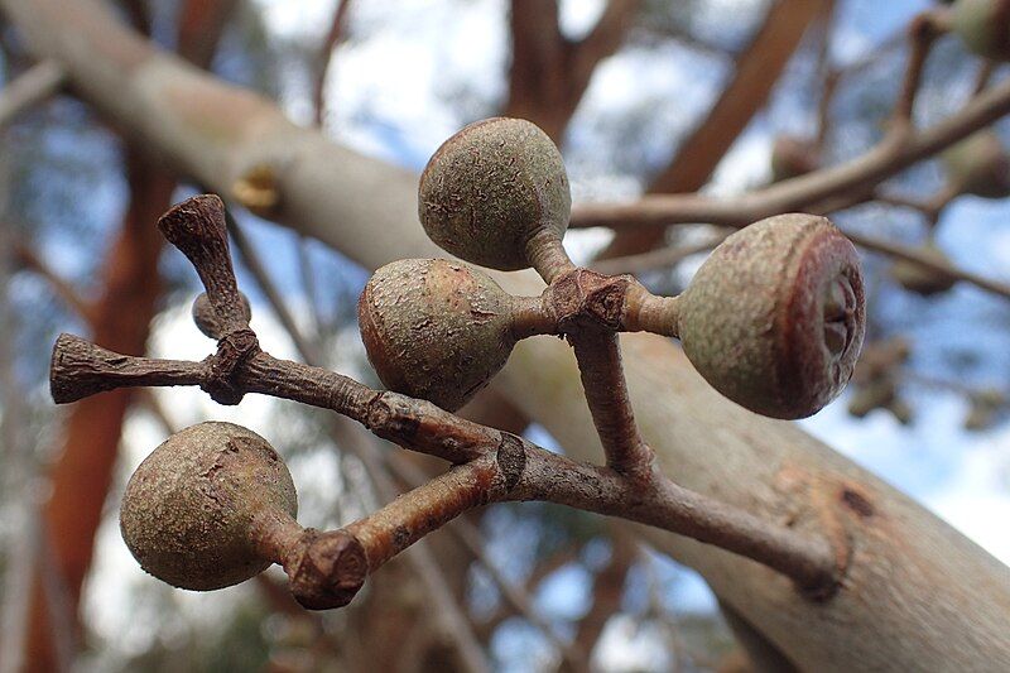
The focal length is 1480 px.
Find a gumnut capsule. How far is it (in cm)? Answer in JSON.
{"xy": [777, 315], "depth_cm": 8.6}
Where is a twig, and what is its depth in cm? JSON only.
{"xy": [436, 429], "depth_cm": 9.4}
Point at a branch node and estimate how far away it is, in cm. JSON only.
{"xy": [326, 568], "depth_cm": 8.5}
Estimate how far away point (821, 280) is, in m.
0.09
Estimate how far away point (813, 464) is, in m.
0.13
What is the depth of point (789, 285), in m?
0.09
